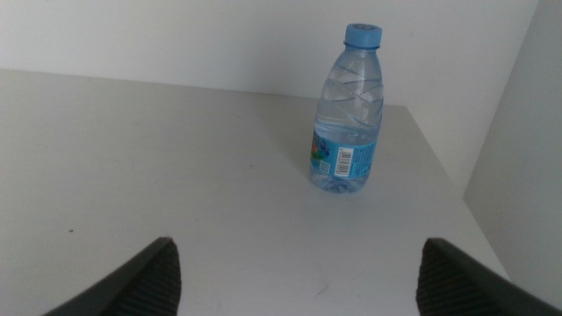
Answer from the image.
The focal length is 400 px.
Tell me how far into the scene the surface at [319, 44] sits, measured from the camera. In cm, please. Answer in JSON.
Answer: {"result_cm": 59.8}
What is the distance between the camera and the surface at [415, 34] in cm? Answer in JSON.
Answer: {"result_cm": 58.5}
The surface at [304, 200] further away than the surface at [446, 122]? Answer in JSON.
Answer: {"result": false}
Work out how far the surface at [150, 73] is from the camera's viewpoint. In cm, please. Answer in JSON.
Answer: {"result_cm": 62.7}
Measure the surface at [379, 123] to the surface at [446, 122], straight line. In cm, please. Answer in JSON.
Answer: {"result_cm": 32.0}
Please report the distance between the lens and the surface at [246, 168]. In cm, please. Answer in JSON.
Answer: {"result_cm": 45.1}
